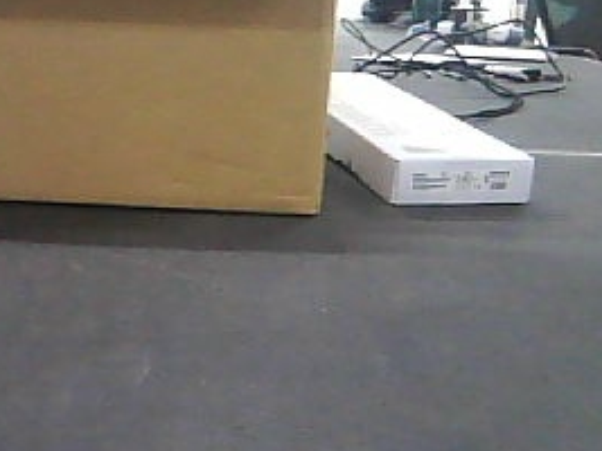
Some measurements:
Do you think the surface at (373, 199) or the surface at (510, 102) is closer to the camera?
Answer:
Looks like the surface at (373, 199).
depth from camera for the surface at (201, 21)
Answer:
Looks like 947mm.
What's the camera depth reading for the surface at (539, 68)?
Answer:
Somewhere near 2144mm.
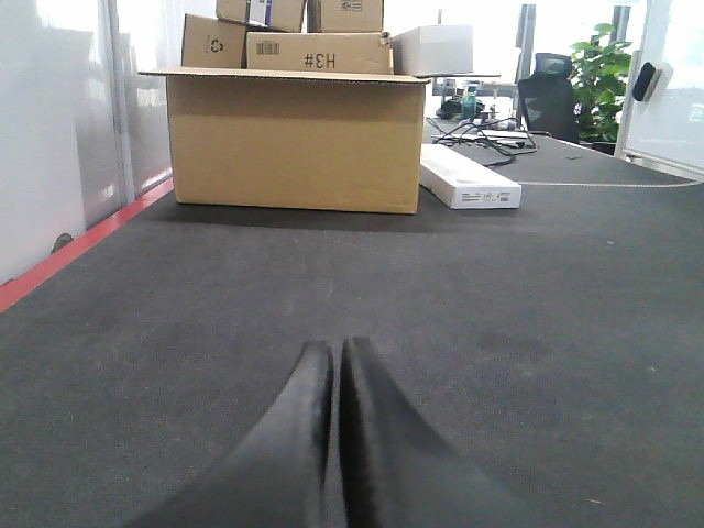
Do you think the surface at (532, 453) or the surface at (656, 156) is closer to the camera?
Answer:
Looks like the surface at (532, 453).
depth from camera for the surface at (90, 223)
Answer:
Looks like 916mm.
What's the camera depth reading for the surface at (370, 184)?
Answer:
Somewhere near 975mm.
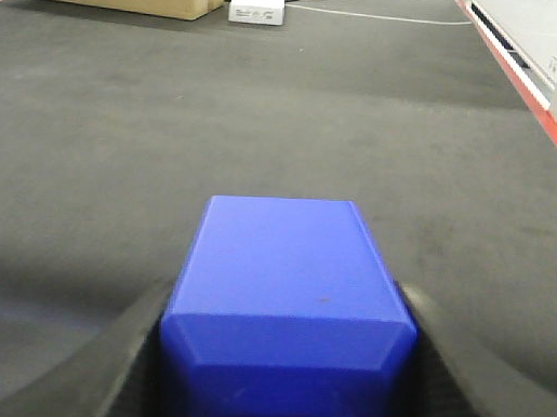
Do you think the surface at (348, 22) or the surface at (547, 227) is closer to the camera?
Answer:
Looks like the surface at (547, 227).
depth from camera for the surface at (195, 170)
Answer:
Looks like 667mm.
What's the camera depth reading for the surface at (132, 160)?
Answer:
Somewhere near 675mm.
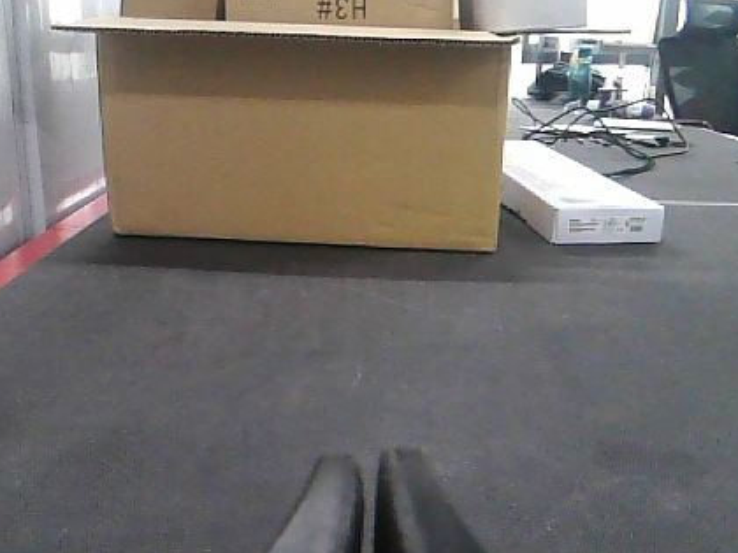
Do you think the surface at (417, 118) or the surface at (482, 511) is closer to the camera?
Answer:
Looks like the surface at (482, 511).
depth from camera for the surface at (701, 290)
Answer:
Looks like 874mm.
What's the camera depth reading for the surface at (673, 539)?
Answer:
Somewhere near 407mm.
